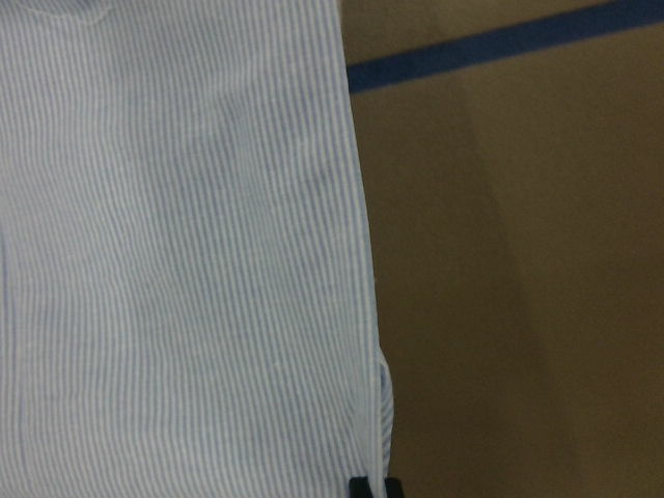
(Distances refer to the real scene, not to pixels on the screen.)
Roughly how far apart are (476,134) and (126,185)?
0.131 m

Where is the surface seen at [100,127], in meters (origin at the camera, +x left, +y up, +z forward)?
(0.089, 0.046, 0.184)

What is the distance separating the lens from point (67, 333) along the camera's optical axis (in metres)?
0.195

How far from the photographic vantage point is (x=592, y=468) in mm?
169

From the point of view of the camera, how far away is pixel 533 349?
16.9 cm

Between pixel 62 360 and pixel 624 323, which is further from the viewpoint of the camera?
pixel 62 360

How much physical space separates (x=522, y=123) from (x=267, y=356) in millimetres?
121

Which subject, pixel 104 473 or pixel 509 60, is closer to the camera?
pixel 509 60

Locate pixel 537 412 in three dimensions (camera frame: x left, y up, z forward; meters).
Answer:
(-0.073, -0.059, 0.170)

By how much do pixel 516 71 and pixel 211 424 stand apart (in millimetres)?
167

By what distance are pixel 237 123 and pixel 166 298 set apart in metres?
0.072

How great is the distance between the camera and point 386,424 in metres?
0.152

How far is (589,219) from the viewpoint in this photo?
0.527 ft

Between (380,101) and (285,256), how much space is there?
0.211 ft

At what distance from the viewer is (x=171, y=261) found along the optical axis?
0.184 m

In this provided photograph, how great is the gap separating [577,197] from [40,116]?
20.2cm

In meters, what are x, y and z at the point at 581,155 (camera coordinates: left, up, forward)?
(-0.082, 0.031, 0.159)

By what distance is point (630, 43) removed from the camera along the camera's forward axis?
15.2 centimetres

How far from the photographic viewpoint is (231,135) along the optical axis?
6.87 inches

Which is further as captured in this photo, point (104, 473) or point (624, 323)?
point (104, 473)

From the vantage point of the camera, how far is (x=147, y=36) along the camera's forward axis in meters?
0.177
